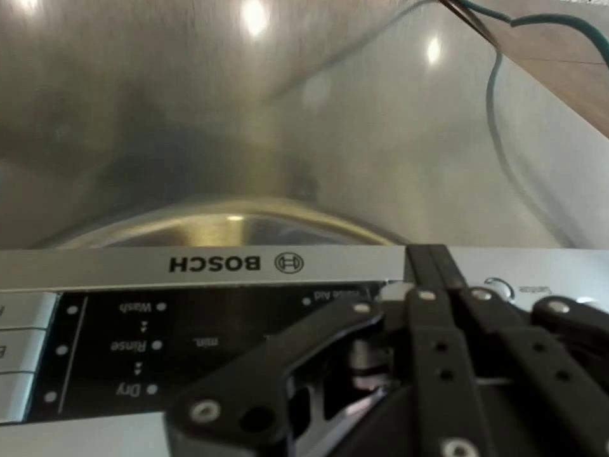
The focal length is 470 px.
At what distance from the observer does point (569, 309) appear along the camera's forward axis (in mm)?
113

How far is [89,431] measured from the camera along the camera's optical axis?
0.14 meters

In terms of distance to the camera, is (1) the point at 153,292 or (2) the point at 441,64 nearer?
(1) the point at 153,292

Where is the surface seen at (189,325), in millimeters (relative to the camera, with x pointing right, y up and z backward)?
(-39, -34, -165)

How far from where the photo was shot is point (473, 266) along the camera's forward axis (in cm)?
19.8

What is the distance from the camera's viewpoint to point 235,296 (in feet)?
0.57

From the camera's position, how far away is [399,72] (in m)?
0.44

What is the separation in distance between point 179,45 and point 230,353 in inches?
13.55

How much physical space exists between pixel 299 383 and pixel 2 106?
295 millimetres

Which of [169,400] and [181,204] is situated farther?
[181,204]

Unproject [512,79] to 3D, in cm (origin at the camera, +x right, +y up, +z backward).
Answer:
(20.9, 15.0, -45.4)

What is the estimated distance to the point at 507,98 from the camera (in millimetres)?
413

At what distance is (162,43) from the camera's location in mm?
423

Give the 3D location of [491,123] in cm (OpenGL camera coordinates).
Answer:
(15.1, 8.5, -36.7)

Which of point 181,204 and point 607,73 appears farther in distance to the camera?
point 607,73

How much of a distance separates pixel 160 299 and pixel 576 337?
0.13 m

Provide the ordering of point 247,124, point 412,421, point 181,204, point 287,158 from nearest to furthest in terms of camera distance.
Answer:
point 412,421
point 181,204
point 287,158
point 247,124

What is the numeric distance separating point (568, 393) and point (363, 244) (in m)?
0.14

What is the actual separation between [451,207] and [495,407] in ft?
0.63

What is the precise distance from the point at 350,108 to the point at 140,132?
0.508 ft

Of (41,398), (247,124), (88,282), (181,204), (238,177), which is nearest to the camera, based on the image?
(41,398)

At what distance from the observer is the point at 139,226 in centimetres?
22.0

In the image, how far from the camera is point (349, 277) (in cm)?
18.6
